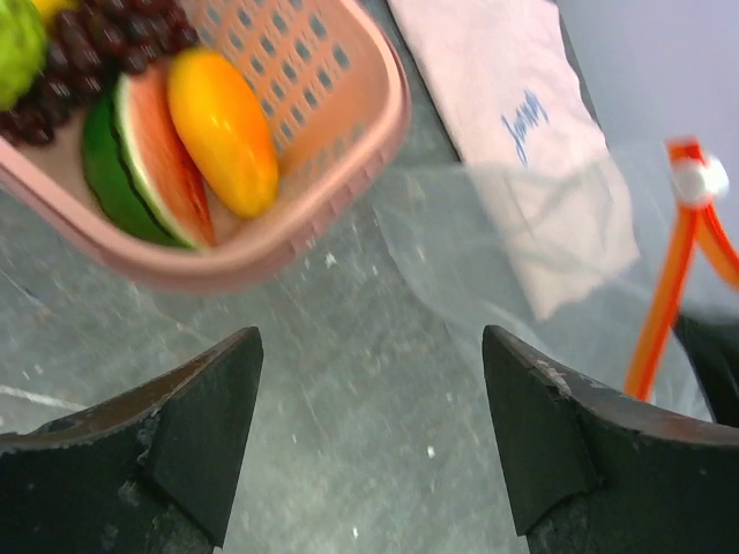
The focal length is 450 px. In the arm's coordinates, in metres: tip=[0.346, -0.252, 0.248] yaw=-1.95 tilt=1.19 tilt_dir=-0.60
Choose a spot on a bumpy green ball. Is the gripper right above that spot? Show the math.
Bumpy green ball: at (21, 45)
Where the gripper would land: (228, 367)
Offset right in the picture: about -0.138 m
Offset up in the picture: about 0.162 m
Picture right, in the arm's axes = (cos(yaw), sin(yaw)) = (cos(-1.95), sin(-1.95)) = (-0.370, -0.929)
Picture up, in the arm's axes = (-sin(yaw), cos(yaw)) = (0.929, -0.370)
Move = offset right * picture right + offset up * picture up = -0.138 * (-0.370, -0.929) + 0.162 * (0.929, -0.370) = (0.202, 0.068) m
New position = tip + move = (0.346, -0.252) + (0.202, 0.068) = (0.548, -0.184) m
Length of the move = sqrt(0.202^2 + 0.068^2) = 0.213 m
Lined up (within 0.02 m)? 0.213 >= 0.02, so no
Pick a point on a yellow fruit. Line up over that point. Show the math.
Yellow fruit: at (222, 127)
Where the gripper would land: (228, 367)
Offset right in the picture: about -0.030 m
Offset up in the picture: about 0.158 m
Picture right, in the arm's axes = (cos(yaw), sin(yaw)) = (cos(-1.95), sin(-1.95)) = (-0.370, -0.929)
Picture up, in the arm's axes = (-sin(yaw), cos(yaw)) = (0.929, -0.370)
Move = offset right * picture right + offset up * picture up = -0.030 * (-0.370, -0.929) + 0.158 * (0.929, -0.370) = (0.158, -0.031) m
New position = tip + move = (0.346, -0.252) + (0.158, -0.031) = (0.504, -0.283) m
Length of the move = sqrt(0.158^2 + (-0.031)^2) = 0.161 m
Lined up already (within 0.02 m)? 0.161 >= 0.02, so no
